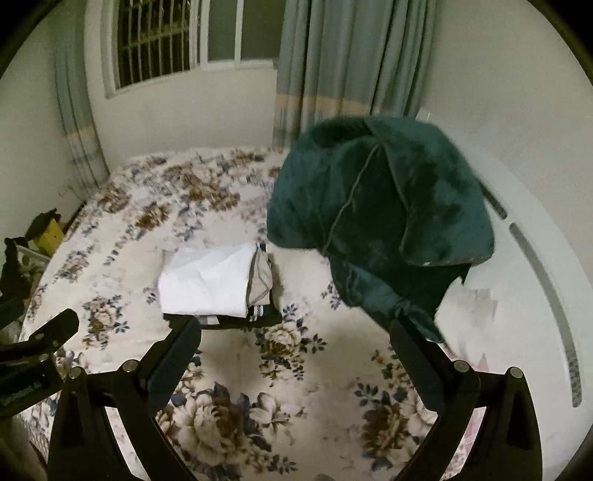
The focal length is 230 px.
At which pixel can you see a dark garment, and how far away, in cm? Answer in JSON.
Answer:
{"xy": [259, 318], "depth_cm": 59.2}

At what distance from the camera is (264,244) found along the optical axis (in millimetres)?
793

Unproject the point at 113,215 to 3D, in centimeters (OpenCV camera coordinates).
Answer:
(-90.0, -17.6, 84.7)

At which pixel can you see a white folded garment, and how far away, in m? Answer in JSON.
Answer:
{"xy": [208, 283], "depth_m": 0.515}

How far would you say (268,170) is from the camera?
1.125 metres

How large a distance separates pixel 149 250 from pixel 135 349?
15.26 inches

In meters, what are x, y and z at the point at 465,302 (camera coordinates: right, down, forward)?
(0.613, 0.187, 0.634)

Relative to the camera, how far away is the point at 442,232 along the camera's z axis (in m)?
0.627

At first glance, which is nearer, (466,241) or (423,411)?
(423,411)

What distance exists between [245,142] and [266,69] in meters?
0.574

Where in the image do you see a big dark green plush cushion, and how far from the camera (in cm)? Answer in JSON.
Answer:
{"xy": [378, 222], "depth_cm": 70.8}

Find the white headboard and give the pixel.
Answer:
(537, 259)

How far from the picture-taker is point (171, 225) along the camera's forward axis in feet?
2.721

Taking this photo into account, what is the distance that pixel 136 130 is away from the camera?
4.312 feet

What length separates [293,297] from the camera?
0.679 m

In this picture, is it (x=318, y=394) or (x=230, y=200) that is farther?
(x=230, y=200)

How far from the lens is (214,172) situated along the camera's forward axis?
3.583ft

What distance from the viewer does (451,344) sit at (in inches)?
21.78

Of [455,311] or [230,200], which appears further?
[230,200]

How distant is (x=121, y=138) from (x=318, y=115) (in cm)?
163.4

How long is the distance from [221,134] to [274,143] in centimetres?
42.0

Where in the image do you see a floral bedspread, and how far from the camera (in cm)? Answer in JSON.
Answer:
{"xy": [297, 370], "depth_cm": 53.1}
